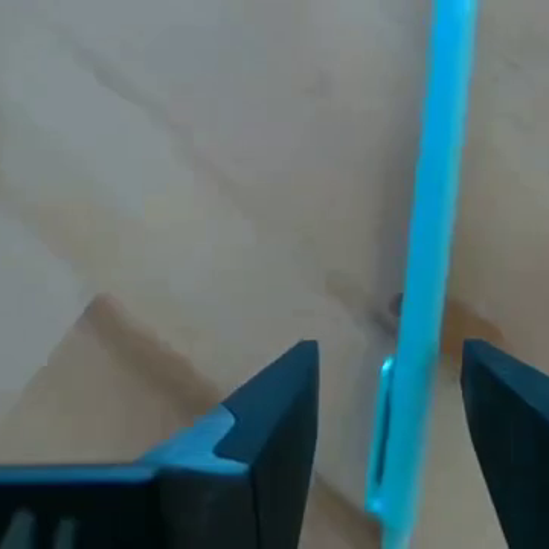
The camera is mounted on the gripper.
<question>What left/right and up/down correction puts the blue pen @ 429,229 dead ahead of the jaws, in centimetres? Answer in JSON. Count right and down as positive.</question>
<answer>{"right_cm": 1, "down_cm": -3}</answer>
